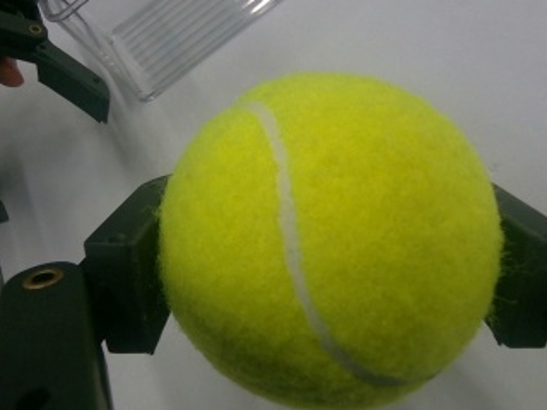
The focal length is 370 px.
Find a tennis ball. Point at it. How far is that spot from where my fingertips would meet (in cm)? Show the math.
Where the fingertips would meet: pixel (315, 233), depth ≈ 11.2 cm
Tennis ball: pixel (327, 240), depth ≈ 5.6 cm
Forward = object depth − fingertip depth = 5.6 − 11.2 = -5.6 cm
Right of the fingertips ≈ -0.3 cm
Down from the fingertips ≈ -0.3 cm
Straight-line distance = √(forward² + right² + down²) = √((-5.6)² + (-0.3)² + (-0.3)²) = 5.6 cm
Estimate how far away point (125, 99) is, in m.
0.265
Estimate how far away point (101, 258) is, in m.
0.071
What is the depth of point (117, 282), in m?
0.072
